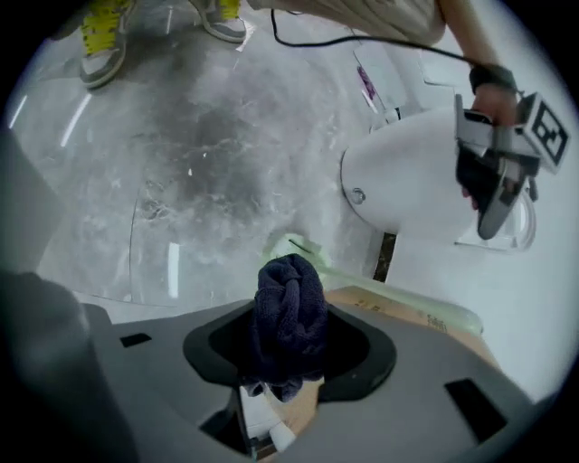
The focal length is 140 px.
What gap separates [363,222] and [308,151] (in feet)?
1.31

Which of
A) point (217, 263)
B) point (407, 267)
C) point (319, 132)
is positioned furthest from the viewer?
point (407, 267)

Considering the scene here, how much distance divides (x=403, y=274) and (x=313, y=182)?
2.932ft

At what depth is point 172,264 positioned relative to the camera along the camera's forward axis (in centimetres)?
23.3

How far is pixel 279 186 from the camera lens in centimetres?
33.7

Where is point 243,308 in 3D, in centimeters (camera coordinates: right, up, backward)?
(-3.4, -5.6, -8.9)

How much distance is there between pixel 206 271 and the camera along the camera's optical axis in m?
0.27

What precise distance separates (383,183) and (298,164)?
0.24 m

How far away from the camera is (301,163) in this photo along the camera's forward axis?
35.2cm

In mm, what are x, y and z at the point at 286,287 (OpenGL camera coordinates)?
(-3, -40, -96)

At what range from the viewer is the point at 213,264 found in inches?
10.98

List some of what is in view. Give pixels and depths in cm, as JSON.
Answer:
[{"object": "cloth", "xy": [289, 313], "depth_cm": 8.3}]

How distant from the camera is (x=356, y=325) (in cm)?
6.3

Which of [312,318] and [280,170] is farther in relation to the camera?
[280,170]

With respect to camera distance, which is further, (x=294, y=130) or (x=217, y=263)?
(x=294, y=130)

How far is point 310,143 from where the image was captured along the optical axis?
0.36 meters

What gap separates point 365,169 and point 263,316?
41.5 cm

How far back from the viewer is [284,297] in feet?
0.30
